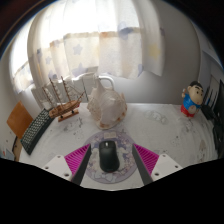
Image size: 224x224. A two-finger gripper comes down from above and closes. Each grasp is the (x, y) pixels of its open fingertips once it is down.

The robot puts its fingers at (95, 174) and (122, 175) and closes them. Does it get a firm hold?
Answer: No

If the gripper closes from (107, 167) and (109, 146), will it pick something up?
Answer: No

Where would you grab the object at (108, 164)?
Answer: [[97, 157], [120, 155]]

